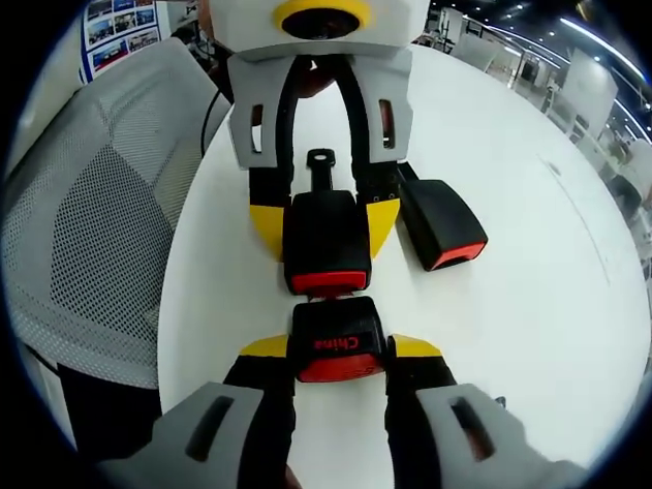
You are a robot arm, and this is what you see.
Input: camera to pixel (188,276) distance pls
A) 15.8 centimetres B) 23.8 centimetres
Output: A
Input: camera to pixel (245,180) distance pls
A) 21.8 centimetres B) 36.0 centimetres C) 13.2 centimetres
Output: A
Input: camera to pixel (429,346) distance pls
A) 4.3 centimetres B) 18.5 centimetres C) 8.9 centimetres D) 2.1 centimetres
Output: C
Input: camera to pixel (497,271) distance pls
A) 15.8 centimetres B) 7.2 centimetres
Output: A
